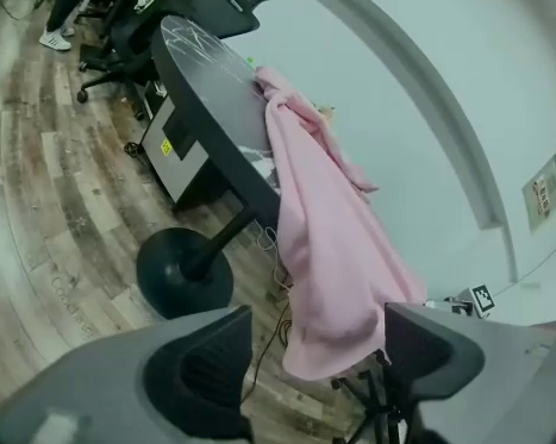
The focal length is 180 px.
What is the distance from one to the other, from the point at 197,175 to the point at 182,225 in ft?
0.95

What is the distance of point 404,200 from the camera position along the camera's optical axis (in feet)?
3.14

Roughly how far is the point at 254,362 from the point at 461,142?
1671mm

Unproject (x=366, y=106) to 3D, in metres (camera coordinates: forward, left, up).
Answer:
(0.857, -0.490, 0.688)

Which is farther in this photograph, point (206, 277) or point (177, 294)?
point (206, 277)

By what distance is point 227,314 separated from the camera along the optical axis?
0.255ft

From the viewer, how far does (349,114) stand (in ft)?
2.98

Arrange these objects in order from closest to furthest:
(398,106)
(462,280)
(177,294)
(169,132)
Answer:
(177,294) → (169,132) → (398,106) → (462,280)

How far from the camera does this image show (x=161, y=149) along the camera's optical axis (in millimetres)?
760

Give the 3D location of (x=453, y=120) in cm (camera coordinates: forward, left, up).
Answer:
(66.9, -101.7, 62.5)

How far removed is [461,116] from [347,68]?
730 millimetres

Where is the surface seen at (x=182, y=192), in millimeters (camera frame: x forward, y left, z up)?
(772, 422, 127)

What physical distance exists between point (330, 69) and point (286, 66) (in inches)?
11.05

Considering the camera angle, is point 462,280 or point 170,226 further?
point 462,280

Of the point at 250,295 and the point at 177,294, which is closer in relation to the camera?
the point at 177,294

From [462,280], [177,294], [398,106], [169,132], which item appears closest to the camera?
[177,294]

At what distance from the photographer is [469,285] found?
890mm

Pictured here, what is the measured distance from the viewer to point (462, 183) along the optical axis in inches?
30.45

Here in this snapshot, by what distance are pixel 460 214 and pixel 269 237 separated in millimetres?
1384

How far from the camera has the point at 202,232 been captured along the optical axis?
0.94 m

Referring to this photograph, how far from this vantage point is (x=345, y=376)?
0.97 metres

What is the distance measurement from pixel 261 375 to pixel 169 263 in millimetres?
611

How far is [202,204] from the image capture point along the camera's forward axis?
1051 mm
